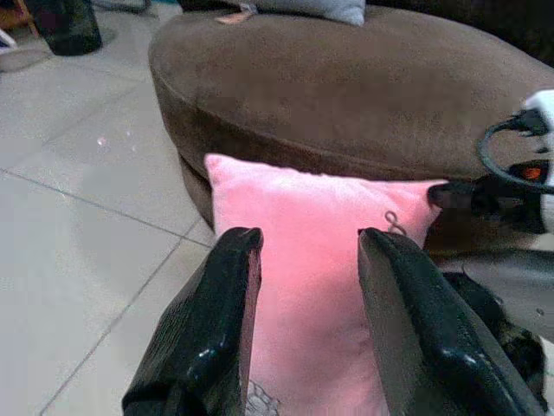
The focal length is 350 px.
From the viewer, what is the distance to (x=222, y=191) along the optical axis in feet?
1.42

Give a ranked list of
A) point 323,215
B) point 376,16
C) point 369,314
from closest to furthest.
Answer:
point 369,314 → point 323,215 → point 376,16

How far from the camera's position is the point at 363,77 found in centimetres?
45.2

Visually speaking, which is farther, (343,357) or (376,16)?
(376,16)

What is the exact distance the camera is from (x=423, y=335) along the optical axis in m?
0.06

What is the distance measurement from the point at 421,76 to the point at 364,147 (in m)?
0.14

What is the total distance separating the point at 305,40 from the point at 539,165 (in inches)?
13.85

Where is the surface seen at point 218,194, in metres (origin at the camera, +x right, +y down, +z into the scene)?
(-0.078, -0.017, 0.440)

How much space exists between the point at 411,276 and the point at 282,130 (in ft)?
1.27

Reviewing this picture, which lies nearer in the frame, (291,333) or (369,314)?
(369,314)

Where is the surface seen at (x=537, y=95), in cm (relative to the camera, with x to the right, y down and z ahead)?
(19.7, -8.7, 27.2)

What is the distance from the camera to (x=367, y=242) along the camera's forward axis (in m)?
0.10

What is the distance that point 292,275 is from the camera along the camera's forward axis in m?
0.39

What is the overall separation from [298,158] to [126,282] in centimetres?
45.4

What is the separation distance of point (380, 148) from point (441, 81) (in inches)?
5.39

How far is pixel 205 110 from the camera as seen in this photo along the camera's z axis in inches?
19.31

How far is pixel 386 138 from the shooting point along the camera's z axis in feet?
1.35

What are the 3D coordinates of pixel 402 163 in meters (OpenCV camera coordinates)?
(0.141, -0.052, 0.409)

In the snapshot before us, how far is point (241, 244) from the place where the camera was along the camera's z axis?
0.265 feet

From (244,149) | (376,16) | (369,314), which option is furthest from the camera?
(376,16)

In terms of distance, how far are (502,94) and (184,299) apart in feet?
1.64

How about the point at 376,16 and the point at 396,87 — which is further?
the point at 376,16

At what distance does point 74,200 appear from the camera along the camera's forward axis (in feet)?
2.75
